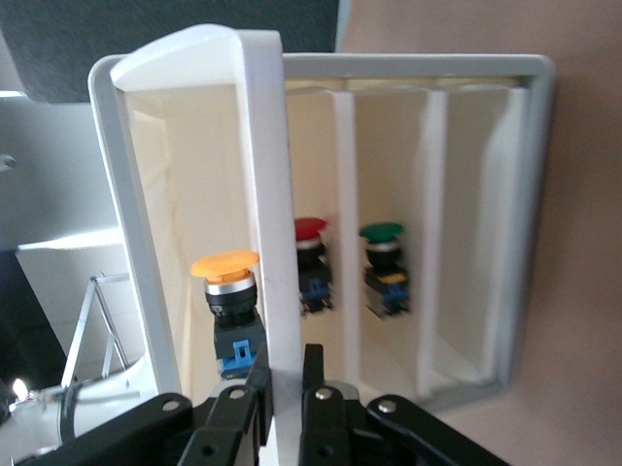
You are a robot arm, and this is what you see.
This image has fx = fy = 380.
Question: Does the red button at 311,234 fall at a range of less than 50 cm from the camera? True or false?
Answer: true

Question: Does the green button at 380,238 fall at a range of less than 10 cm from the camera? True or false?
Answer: false

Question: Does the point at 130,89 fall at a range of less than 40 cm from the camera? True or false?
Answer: true

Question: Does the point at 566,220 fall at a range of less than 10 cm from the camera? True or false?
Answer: false

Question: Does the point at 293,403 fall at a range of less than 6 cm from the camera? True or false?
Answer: false

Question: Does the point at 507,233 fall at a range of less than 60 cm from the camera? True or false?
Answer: true

